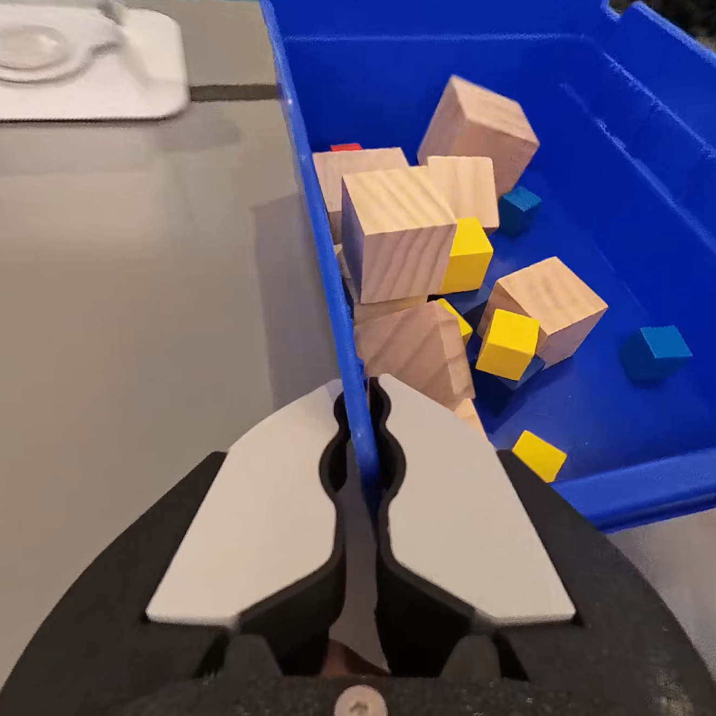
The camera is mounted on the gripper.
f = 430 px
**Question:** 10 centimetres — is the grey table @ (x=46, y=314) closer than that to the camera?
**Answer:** No

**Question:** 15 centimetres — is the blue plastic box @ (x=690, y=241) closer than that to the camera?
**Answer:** No

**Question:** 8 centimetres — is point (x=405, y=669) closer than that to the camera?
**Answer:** No

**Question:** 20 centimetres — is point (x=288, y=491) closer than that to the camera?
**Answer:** Yes

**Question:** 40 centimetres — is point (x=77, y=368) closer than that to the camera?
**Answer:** Yes

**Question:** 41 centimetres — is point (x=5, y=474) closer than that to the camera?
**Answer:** Yes

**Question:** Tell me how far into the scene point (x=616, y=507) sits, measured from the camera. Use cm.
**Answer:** 13.2

